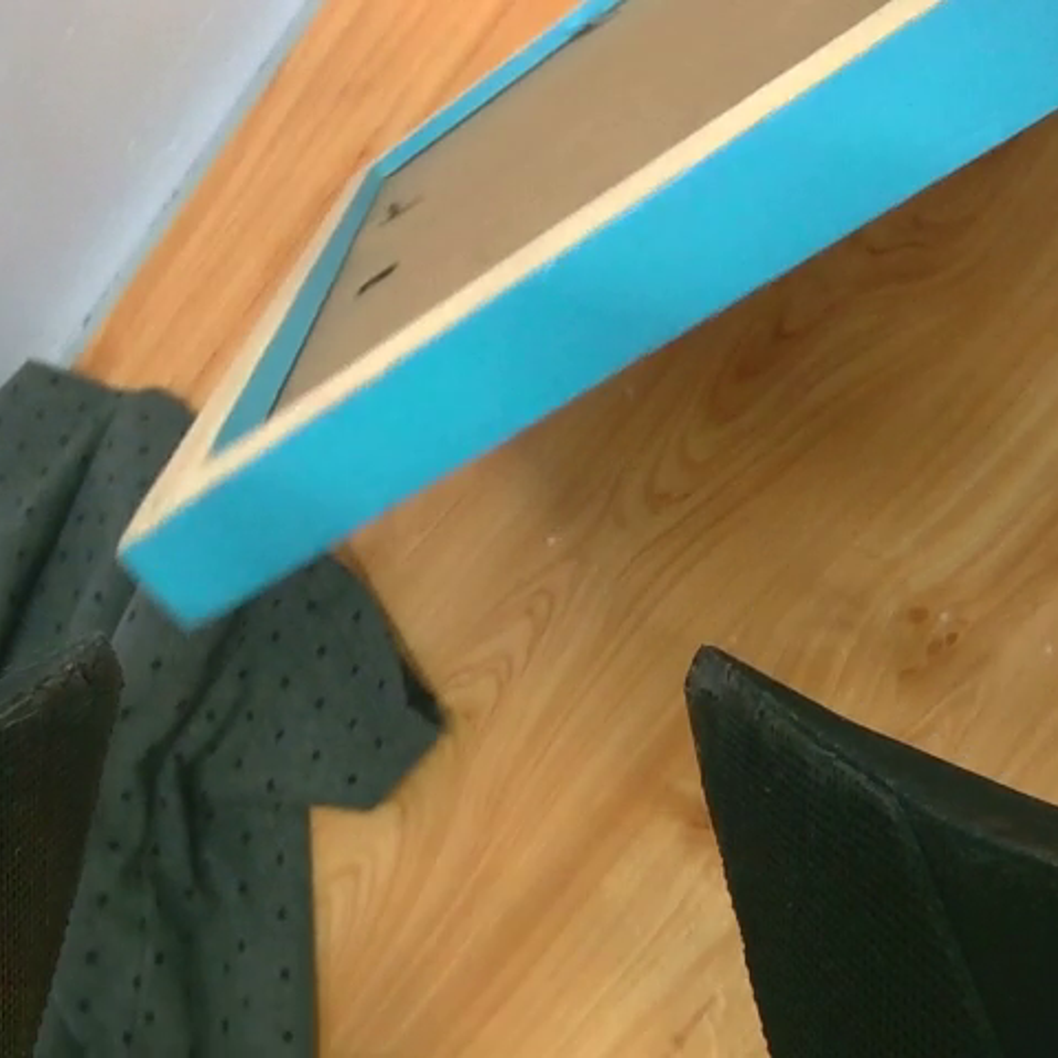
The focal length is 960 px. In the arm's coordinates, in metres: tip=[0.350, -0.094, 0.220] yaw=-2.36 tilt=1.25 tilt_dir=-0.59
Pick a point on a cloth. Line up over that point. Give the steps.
Cloth: pixel (276, 710)
Going straight down, the gripper lands at: (725, 768)
Error right in the picture ≈ -0.178 m
Error up in the picture ≈ 0.028 m
Picture right, in the arm's axes = (cos(yaw), sin(yaw)) = (cos(-2.36), sin(-2.36)) = (-0.710, -0.704)
Picture up, in the arm's axes = (-sin(yaw), cos(yaw)) = (0.704, -0.710)
Move = error right × picture right + error up × picture up = -0.178 × (-0.710, -0.704) + 0.028 × (0.704, -0.710) = (0.146, 0.105) m
Goal = tip + move = (0.350, -0.094) + (0.146, 0.105) = (0.496, 0.011) m
Distance to move = √(0.146² + 0.105²) = 0.180 m
Lined up before the move (within 0.02 m)? 0.180 ≥ 0.02, so no
